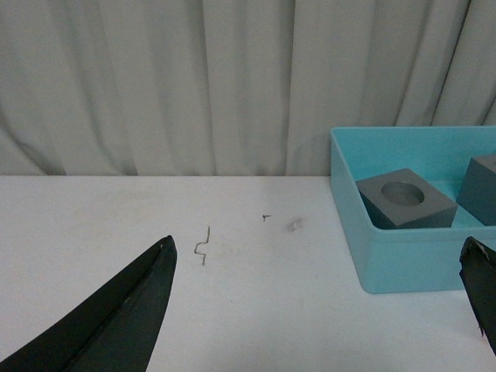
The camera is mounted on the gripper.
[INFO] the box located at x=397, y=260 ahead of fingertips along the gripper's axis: 189 mm.
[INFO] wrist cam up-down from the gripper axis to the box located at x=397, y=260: Down 197 mm.
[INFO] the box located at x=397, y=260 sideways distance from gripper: Right 114 mm.
